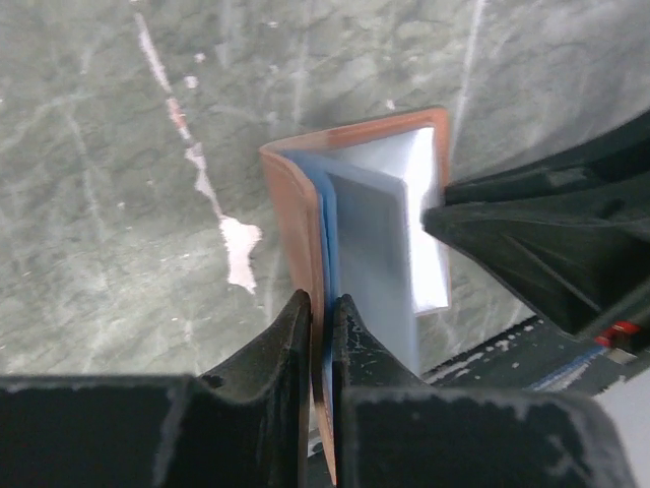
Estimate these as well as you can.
<question>Which is closer to where the photo was taken from, the surface at (17, 270) or the surface at (479, 393)?</question>
<answer>surface at (479, 393)</answer>
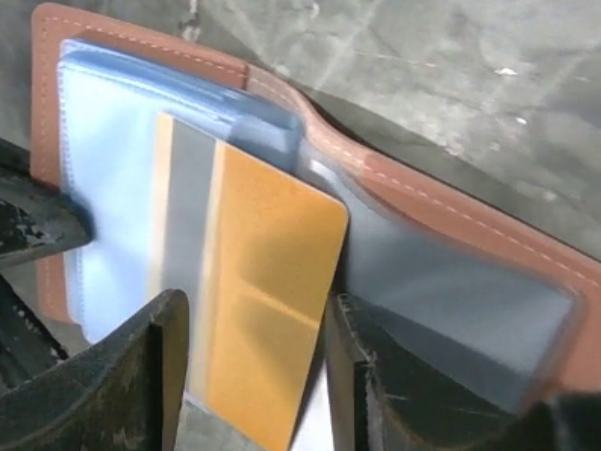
<question>Which is closer to where the photo was taken from, the surface at (438, 183) or the surface at (9, 47)?</question>
<answer>surface at (438, 183)</answer>
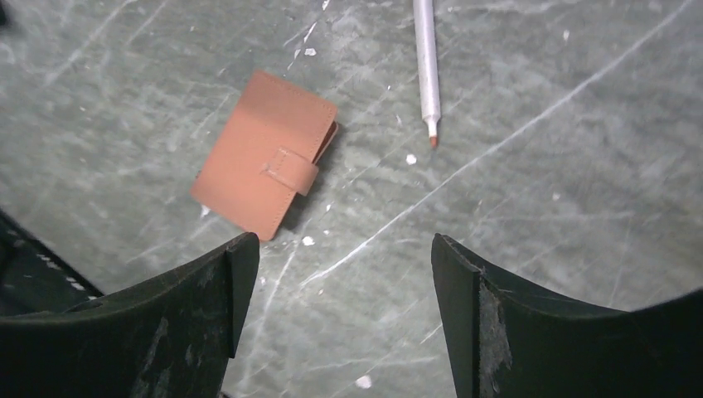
<question>Which is closer to where the photo was taken from, the surface at (167, 353) or the surface at (540, 162)?</question>
<answer>surface at (167, 353)</answer>
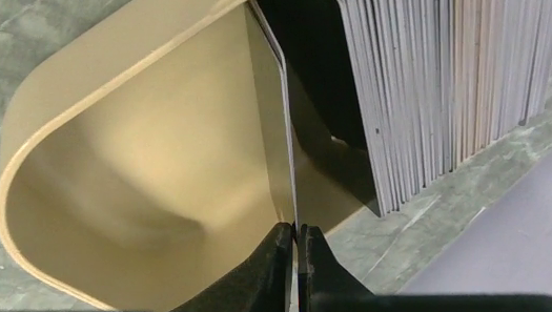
<question>Which is closer to where the photo was taken from, the surface at (525, 67) or the surface at (487, 222)?</question>
<answer>surface at (525, 67)</answer>
